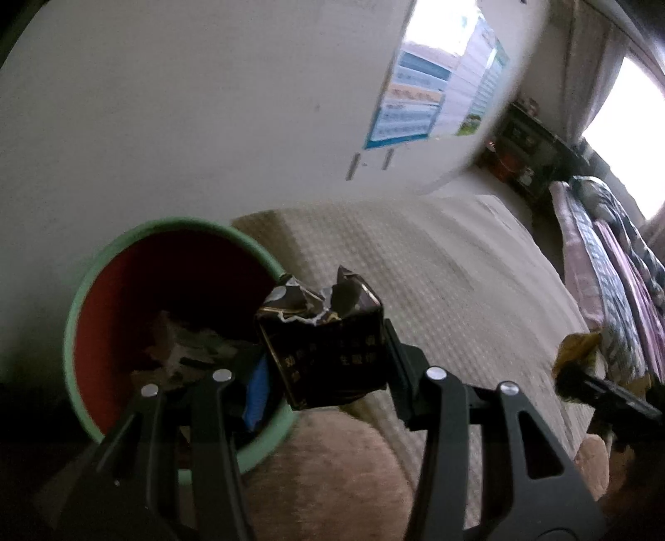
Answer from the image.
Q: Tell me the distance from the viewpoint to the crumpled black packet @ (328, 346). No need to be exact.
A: From the viewpoint of this photo, the crumpled black packet @ (328, 346) is 9 centimetres away.
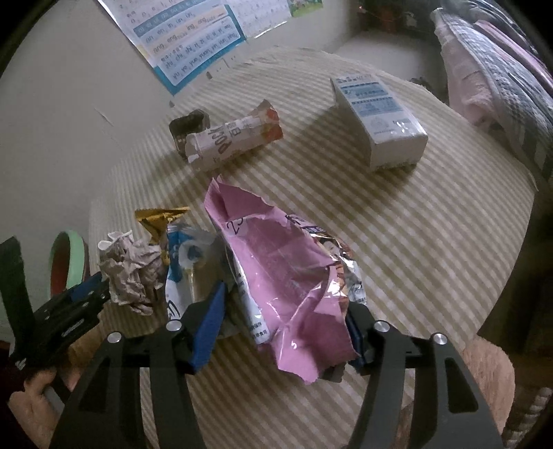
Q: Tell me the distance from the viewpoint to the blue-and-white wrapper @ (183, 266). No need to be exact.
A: From the viewpoint of this photo, the blue-and-white wrapper @ (183, 266) is 12 centimetres away.
